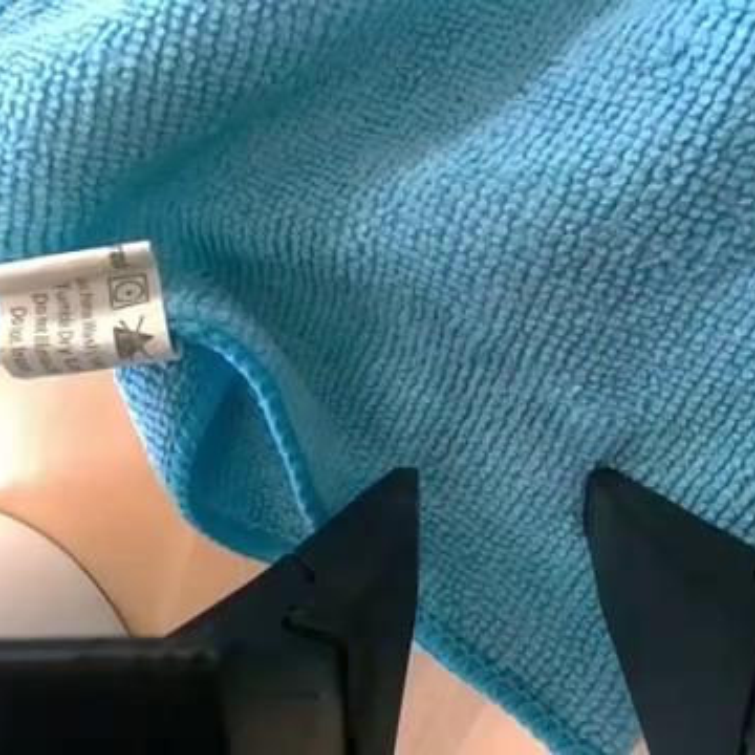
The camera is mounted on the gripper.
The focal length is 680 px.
Is the strip of image to the left of the blue towel at <558, 231> wider than the strip to its right?
yes
Would a person facing the camera need to reach to their left to get the white tag at <78, 300>?
no
